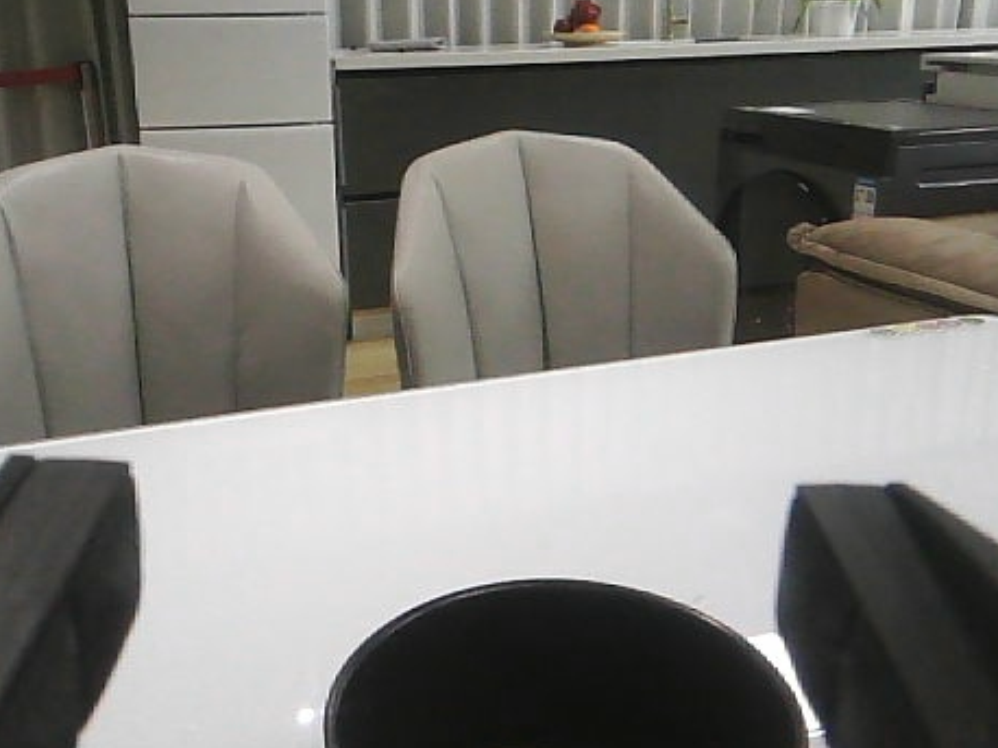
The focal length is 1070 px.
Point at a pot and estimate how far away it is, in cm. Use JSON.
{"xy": [567, 722], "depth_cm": 46.6}
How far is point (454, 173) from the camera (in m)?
1.42
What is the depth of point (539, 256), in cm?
146.8
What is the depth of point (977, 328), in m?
1.09
